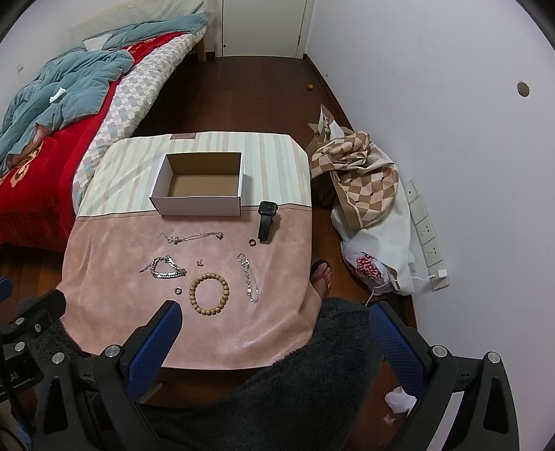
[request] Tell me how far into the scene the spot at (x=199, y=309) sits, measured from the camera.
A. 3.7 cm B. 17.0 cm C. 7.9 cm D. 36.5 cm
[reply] D
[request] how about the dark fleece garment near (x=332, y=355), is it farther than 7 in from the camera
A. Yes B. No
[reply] A
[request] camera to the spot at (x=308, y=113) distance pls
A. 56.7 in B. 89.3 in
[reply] A
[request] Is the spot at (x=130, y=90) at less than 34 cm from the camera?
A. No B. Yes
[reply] A
